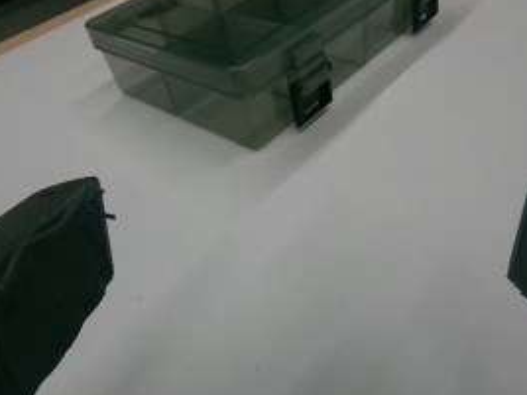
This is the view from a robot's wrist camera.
Q1. How much distance separates the camera from the grey organizer box seen at (x=219, y=56)?
A1. 7.7 in

Q2. Give me the longest visible dimension of the latch seen at (x=309, y=65).
A2. 1.6 in

Q3. Length of the straight line joining the grey organizer box seen at (x=219, y=56) and the latch seen at (x=309, y=65)?
A3. 1.7 in

